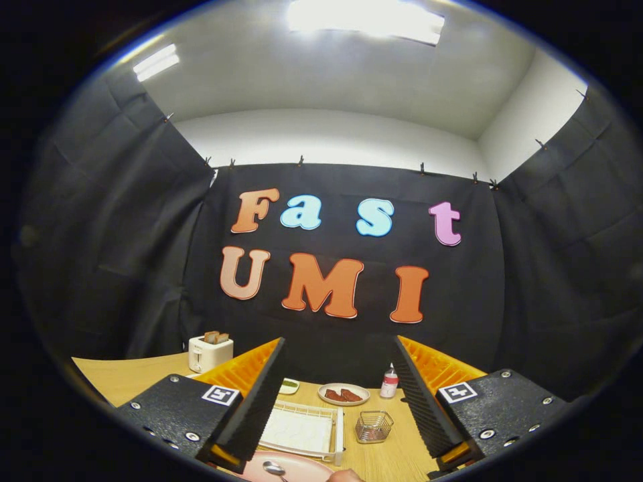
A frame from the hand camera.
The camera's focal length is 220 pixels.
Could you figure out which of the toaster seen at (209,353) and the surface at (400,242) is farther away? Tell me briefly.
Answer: Looks like the surface at (400,242).
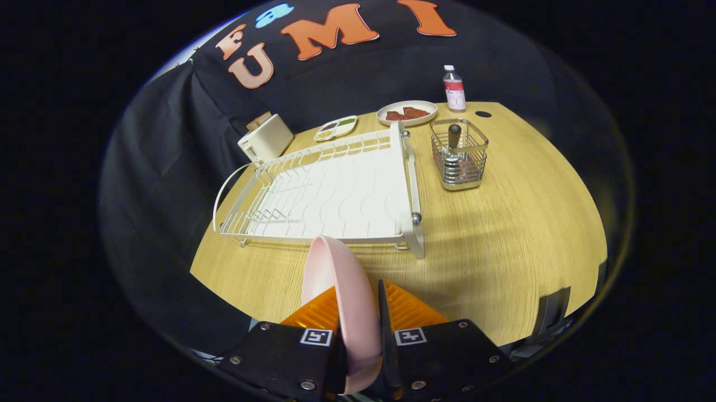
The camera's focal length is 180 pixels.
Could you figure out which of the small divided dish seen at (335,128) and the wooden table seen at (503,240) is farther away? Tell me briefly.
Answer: Looks like the small divided dish.
